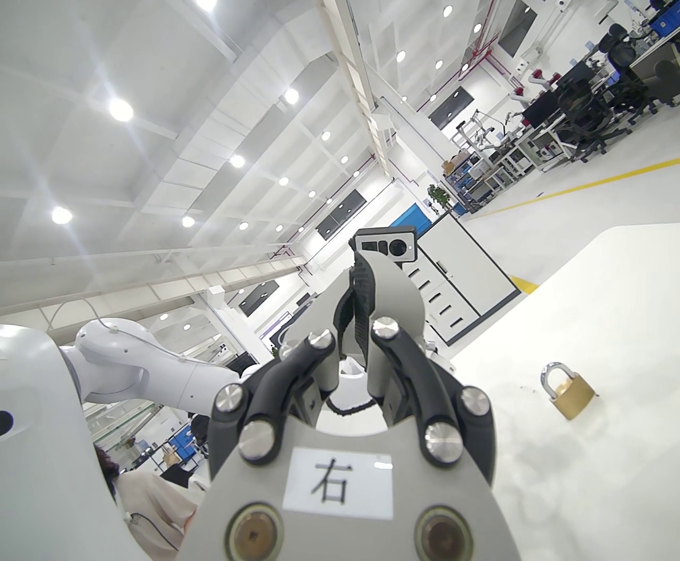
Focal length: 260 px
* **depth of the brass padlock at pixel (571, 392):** 0.27 m
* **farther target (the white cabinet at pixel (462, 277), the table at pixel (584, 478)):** The white cabinet
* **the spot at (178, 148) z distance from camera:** 2.94 m
